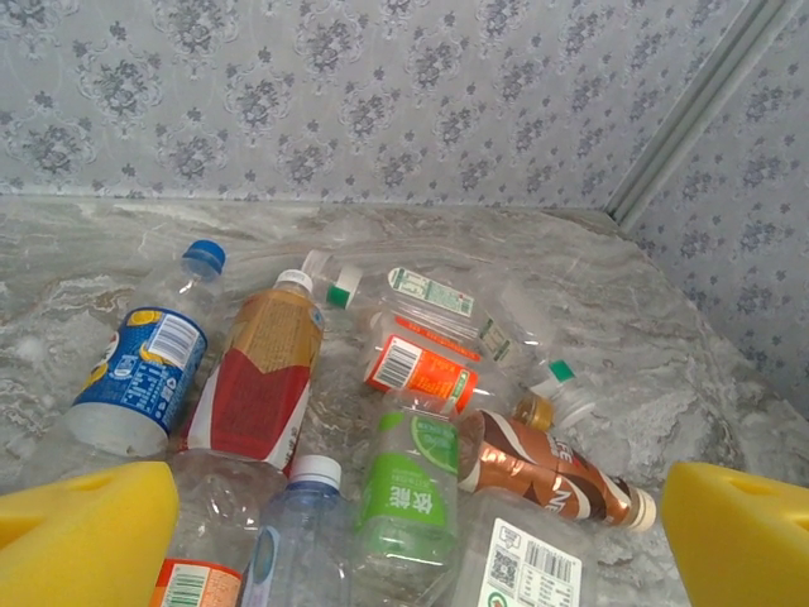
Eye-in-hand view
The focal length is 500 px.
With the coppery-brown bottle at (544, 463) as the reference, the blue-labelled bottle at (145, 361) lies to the left in the picture.
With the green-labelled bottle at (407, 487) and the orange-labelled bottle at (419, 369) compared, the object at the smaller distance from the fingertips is the green-labelled bottle.
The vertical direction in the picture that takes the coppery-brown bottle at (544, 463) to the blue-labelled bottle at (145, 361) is up.
